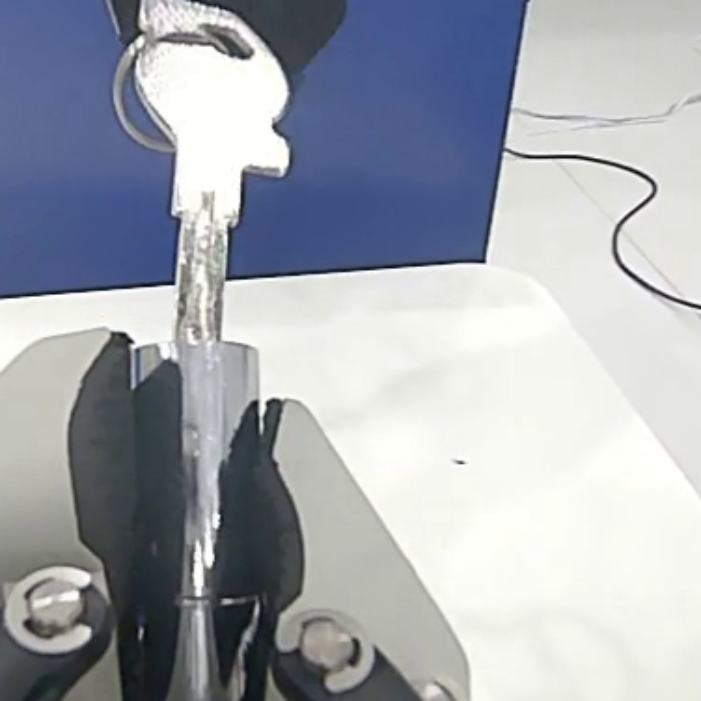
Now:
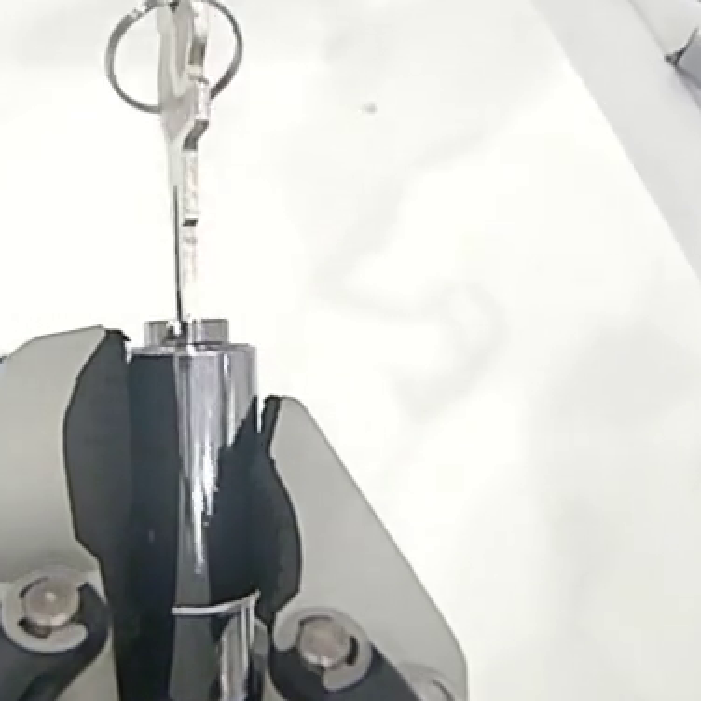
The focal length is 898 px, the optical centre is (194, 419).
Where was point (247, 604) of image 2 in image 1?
moved
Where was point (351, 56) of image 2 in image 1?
[439, 417]
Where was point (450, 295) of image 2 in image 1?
[541, 635]
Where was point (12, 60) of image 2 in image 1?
hidden
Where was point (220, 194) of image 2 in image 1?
hidden
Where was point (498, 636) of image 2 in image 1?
out of view
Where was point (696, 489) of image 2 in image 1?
out of view
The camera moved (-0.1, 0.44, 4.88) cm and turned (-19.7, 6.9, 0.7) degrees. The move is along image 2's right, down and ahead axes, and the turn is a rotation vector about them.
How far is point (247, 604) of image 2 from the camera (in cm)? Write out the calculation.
In image 1: it moved, so can't triangulate
Depth ≈ 11.0 cm
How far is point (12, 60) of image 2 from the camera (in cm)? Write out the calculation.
In image 1: hidden, so can't triangulate
Depth ≈ 43.9 cm
